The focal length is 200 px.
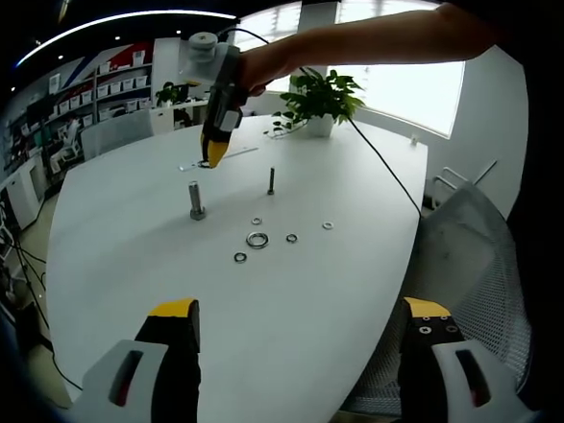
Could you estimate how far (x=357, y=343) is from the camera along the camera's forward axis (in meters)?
0.182

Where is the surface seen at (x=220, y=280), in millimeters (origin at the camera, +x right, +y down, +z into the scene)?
(-81, 90, 247)

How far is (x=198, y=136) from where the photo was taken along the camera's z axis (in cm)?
84.1

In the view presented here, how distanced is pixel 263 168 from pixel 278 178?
0.248ft

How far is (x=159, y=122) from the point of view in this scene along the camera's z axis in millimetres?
2161

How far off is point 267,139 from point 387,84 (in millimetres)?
2212

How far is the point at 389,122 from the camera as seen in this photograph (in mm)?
2109

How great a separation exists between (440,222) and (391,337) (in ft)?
0.923

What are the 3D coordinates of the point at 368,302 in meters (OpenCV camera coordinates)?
(0.112, 0.120, 0.230)

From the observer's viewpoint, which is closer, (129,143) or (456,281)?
(456,281)

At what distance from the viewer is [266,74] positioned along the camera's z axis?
23.0 centimetres

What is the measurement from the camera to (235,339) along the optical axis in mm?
183

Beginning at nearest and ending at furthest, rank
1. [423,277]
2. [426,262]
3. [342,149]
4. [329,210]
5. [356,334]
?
1. [356,334]
2. [423,277]
3. [426,262]
4. [329,210]
5. [342,149]

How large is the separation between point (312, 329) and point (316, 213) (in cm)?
23.7

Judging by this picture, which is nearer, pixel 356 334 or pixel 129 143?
pixel 356 334

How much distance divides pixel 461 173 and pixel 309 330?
2647 millimetres

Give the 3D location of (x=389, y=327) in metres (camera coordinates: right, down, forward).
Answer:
(0.132, 0.146, 0.197)

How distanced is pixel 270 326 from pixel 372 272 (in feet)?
0.558

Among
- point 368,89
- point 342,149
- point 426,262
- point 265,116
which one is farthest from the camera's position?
point 368,89

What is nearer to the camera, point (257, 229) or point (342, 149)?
point (257, 229)

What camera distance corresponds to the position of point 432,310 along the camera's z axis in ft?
0.252

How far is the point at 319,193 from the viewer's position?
1.519ft

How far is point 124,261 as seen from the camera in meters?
0.243
